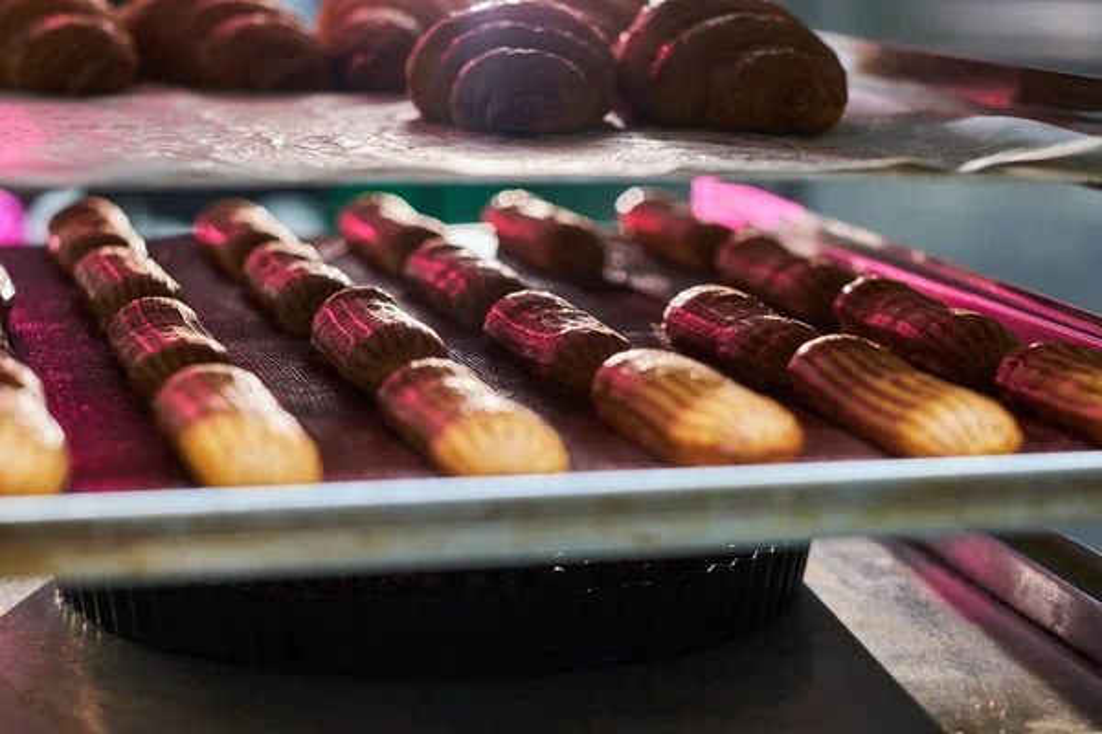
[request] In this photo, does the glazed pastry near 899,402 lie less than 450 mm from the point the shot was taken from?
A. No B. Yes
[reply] A.
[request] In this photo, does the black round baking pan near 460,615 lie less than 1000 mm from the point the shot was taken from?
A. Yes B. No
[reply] A.
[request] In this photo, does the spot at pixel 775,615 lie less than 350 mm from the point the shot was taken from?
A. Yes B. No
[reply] B.
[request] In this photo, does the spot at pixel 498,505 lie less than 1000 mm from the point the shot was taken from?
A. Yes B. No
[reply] A.
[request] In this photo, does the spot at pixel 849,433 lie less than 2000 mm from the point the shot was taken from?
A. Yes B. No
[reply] A.
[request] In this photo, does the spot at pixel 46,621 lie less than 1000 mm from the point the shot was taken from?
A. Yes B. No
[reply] A.
